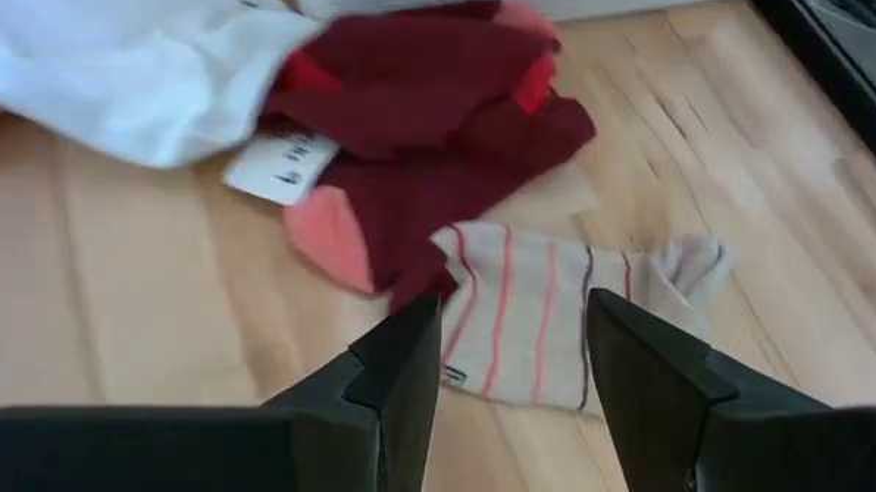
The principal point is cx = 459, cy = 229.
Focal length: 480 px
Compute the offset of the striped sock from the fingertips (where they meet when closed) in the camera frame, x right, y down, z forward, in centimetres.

(1.5, 0.0, 9.1)

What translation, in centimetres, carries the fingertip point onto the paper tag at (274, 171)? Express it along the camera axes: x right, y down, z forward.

(-8.8, -4.3, 8.4)

